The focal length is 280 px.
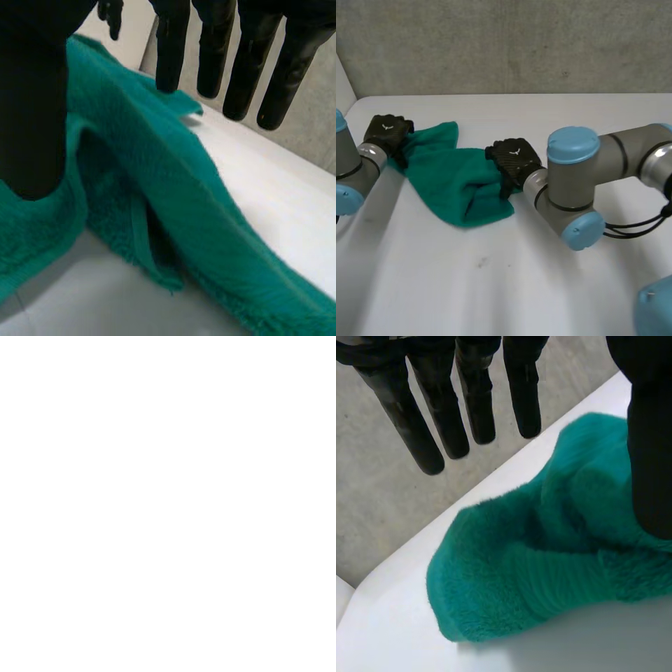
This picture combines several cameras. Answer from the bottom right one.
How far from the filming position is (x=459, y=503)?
19.97 inches

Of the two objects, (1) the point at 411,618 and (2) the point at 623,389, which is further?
(2) the point at 623,389

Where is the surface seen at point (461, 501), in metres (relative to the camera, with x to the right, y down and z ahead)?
(-0.078, -0.004, 0.509)

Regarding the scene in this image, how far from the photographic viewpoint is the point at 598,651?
12.7 cm

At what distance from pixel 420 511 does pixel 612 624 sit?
0.44 m

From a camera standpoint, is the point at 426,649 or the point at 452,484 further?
the point at 452,484

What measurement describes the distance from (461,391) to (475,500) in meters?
0.20

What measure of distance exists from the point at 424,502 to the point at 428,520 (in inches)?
1.41

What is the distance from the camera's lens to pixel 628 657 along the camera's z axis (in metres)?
0.12

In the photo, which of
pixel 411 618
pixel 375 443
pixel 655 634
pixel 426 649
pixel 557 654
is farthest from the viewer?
pixel 375 443

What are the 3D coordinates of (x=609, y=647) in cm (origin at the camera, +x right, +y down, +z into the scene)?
(5.0, 6.7, 12.5)

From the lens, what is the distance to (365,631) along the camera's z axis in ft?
1.07

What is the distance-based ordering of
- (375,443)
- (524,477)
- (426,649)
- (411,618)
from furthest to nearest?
1. (375,443)
2. (524,477)
3. (411,618)
4. (426,649)

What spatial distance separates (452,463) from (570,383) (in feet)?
0.91

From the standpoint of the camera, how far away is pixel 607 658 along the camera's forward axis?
12.1 centimetres

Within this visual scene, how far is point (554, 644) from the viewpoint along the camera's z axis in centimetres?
14.6

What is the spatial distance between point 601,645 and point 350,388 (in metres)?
0.49

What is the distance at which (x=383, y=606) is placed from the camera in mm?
349

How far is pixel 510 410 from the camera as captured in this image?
51.4 cm

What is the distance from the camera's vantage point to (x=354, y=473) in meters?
0.48

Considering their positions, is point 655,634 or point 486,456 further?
point 486,456

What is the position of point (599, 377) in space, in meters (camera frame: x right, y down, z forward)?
(0.193, -0.255, 0.541)

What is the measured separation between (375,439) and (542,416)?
0.985ft
